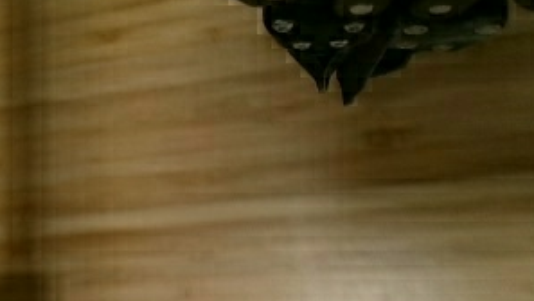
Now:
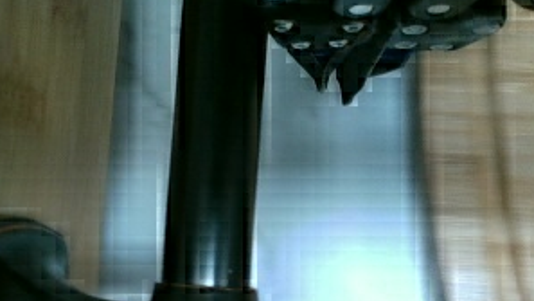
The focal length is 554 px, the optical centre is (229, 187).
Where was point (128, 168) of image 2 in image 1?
out of view
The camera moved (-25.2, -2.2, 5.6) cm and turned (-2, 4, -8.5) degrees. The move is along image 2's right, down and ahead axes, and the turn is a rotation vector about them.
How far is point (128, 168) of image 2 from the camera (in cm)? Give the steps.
Match in image 1: out of view, so can't triangulate
Depth ≈ 23.6 cm
